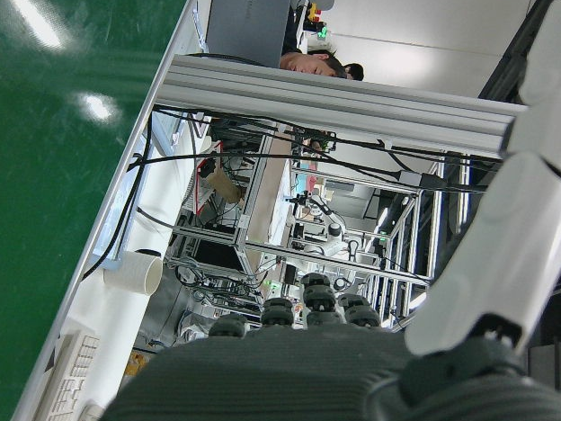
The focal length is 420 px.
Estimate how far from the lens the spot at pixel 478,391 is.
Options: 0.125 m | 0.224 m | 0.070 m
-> 0.070 m
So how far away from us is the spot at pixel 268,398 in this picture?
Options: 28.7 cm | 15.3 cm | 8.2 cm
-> 8.2 cm
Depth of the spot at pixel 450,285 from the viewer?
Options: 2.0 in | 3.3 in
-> 3.3 in
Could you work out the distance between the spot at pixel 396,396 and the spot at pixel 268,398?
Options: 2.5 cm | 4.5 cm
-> 2.5 cm
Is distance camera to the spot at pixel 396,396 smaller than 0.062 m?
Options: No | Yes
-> No
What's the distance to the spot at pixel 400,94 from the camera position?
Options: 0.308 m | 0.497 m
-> 0.497 m
